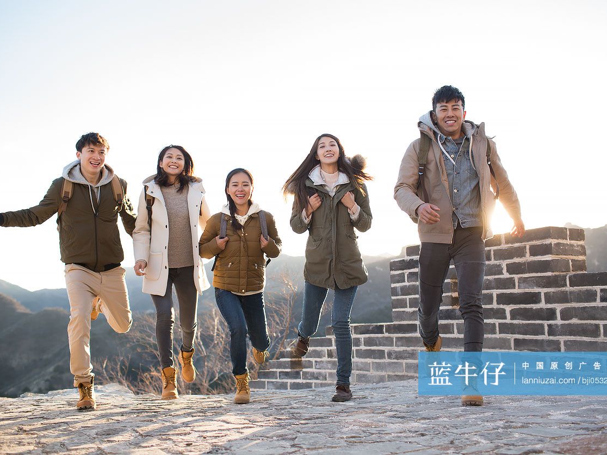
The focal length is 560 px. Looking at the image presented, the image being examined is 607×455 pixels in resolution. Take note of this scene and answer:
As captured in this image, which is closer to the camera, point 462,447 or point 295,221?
point 462,447

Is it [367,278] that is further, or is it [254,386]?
[254,386]

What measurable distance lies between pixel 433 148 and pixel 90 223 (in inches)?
99.6

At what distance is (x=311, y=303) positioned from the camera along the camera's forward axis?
4195 millimetres

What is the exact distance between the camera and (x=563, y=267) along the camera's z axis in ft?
16.3

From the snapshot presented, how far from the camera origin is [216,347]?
1910 cm

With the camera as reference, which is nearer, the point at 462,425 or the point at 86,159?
the point at 462,425

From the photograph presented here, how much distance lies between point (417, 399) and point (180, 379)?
52.6 feet

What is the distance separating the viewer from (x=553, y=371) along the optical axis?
4.74m

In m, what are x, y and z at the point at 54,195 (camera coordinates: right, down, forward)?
(-1.81, -0.23, 4.07)

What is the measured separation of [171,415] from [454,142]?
8.47 ft

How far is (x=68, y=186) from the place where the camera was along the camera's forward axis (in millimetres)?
4111

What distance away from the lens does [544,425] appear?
2.61 m

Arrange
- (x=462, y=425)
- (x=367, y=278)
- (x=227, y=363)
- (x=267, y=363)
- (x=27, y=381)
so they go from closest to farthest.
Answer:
(x=462, y=425) → (x=367, y=278) → (x=267, y=363) → (x=227, y=363) → (x=27, y=381)

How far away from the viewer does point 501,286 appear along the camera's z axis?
5315 mm

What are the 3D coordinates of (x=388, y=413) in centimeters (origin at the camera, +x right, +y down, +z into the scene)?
(49, 108, 324)

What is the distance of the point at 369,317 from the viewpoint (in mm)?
19269

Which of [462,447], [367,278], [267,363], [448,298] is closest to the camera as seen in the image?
[462,447]

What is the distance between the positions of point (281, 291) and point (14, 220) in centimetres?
1471

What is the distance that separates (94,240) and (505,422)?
3010 mm

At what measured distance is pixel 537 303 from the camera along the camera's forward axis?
197 inches

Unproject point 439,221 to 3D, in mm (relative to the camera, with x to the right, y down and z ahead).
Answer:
(904, -40, 3710)

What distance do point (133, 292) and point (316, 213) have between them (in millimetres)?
22309
